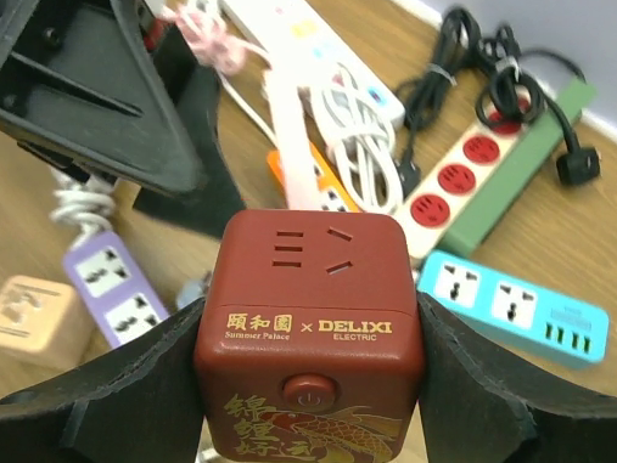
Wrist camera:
Q: Along the viewing direction, how far away is point (399, 266)? Roughly is fine.
A: Estimated at 13 cm.
Q: Estimate the true distance between point (459, 314) and point (330, 453). Roughly is fine.
A: Somewhere around 28 cm.
Q: Point (549, 395) — depth? Roughly is fine.
A: Point (549, 395) sits about 7 cm away.
Q: Camera-to-point (330, 453) range? Roughly is fine.
A: Somewhere near 14 cm.
Q: nearer the camera? point (152, 20) or point (352, 52)
A: Point (152, 20), it seems.
